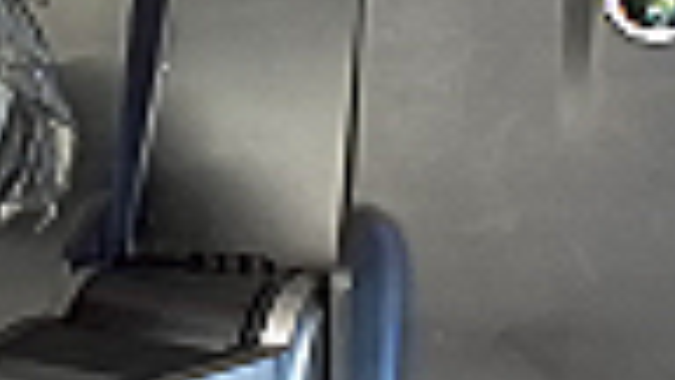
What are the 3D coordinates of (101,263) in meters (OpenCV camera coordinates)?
(-0.186, 0.059, 0.480)

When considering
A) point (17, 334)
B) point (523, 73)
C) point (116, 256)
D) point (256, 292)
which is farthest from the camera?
point (116, 256)

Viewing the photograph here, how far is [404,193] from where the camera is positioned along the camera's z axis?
0.429 meters

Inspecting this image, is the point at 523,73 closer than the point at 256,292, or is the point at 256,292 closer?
the point at 256,292

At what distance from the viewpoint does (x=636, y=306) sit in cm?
39.9

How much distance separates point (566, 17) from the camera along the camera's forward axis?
1.361 feet

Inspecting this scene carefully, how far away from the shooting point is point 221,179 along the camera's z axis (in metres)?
0.492

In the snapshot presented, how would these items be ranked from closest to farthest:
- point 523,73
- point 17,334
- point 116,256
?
point 17,334 → point 523,73 → point 116,256

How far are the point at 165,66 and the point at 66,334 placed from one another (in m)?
0.256

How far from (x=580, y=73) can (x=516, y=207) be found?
8.9 centimetres

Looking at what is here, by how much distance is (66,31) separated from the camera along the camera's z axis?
0.502 m

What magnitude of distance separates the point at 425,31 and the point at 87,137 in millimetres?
273

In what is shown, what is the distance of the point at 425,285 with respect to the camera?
0.419 metres

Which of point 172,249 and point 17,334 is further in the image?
point 172,249

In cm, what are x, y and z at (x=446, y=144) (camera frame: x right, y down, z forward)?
(6.9, -3.0, 42.8)

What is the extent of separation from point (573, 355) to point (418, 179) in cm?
13.8

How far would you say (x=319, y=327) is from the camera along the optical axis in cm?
36.1

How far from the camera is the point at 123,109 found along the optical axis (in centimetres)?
49.0

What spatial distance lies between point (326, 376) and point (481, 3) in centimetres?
25.4

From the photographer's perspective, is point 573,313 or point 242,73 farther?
point 242,73

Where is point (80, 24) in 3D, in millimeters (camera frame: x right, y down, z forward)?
(-211, -137, 499)

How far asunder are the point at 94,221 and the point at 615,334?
0.366 metres

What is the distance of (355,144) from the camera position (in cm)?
44.5
